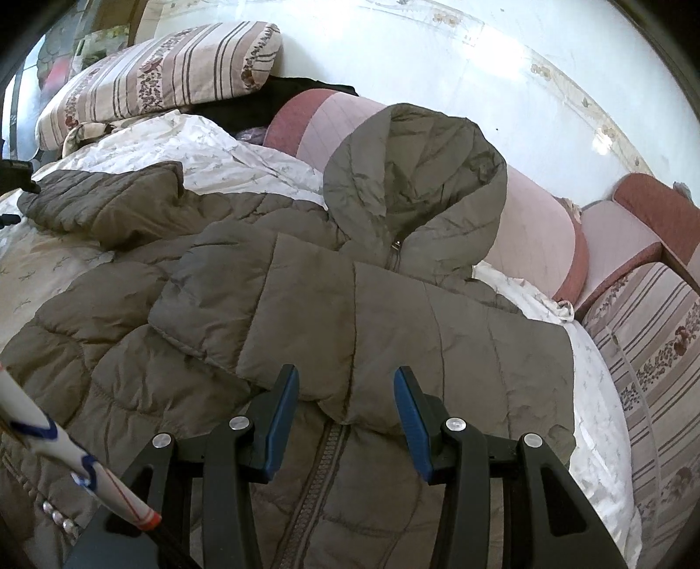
The depth gap between point x=338, y=481 and the farther point x=325, y=134 is 29.6 centimeters.
The range from the camera to point x=481, y=264 is 46.9 centimeters.
Seen from the camera, point x=532, y=338 lies at a depth of 24.9 centimeters.
